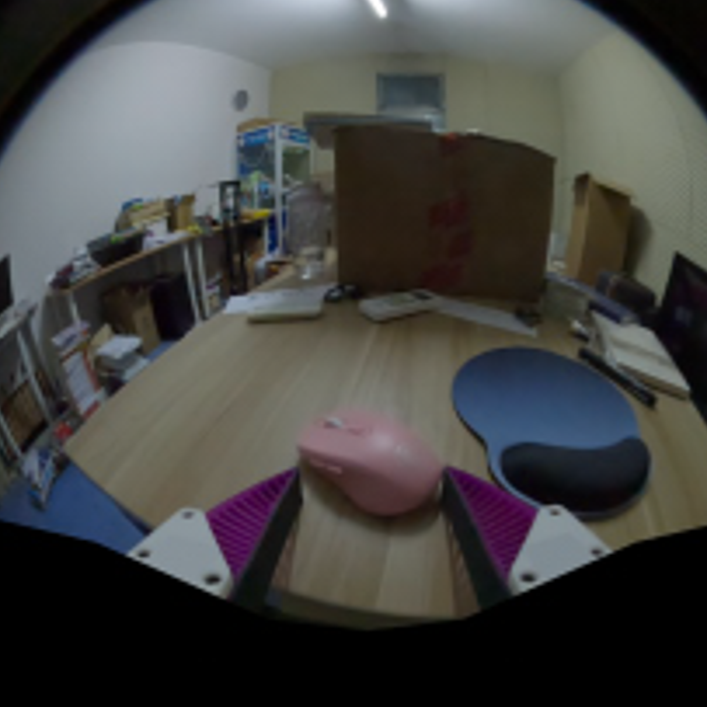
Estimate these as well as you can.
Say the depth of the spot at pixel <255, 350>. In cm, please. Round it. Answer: 38cm
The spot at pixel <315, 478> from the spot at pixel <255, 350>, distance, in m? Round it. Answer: 0.22m
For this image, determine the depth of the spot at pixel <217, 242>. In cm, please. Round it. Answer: 277cm
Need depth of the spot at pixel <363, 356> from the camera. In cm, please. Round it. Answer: 36cm
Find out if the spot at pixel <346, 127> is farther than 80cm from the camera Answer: No
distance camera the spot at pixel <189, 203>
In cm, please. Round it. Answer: 209cm
